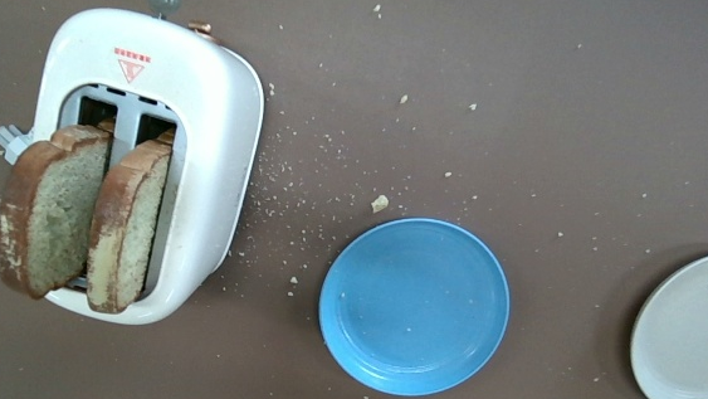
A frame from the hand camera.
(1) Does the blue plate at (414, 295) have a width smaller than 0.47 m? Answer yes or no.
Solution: yes
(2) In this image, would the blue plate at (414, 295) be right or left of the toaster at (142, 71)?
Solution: right
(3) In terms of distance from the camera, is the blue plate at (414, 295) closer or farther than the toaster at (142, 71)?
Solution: farther
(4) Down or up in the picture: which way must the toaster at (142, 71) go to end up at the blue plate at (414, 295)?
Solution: down
